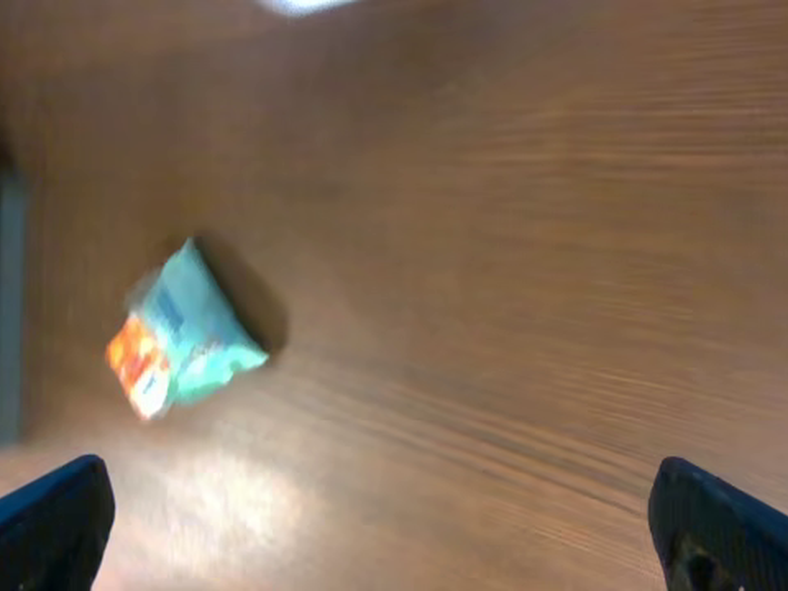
(1) The gripper needs to line up with the packet; what side-to-side move does that take? Measure in centimeters.
Solution: It comes to 13.8 centimetres left.
(2) From the fingertips, how far forward (along the gripper axis) is the packet? Measure in centimeters.
Solution: Close to 25.8 centimetres.
